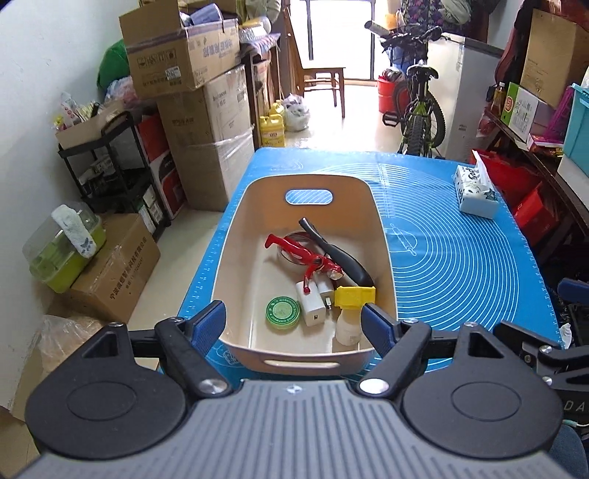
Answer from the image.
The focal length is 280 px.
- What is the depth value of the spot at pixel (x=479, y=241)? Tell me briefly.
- The distance between the lens and the spot at pixel (x=479, y=241) is 480 millimetres.
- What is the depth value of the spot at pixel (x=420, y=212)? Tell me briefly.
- The distance between the lens and the spot at pixel (x=420, y=212) is 547 millimetres.
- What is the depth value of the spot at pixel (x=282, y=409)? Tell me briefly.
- The distance between the lens and the spot at pixel (x=282, y=409) is 51 millimetres.
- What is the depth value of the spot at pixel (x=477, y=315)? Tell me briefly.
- The distance between the lens and the spot at pixel (x=477, y=315) is 367 millimetres.
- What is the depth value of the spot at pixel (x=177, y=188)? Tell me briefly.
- The distance between the lens and the spot at pixel (x=177, y=188) is 1256 millimetres.
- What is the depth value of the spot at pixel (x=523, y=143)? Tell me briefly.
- The distance between the lens and the spot at pixel (x=523, y=143) is 810 millimetres.
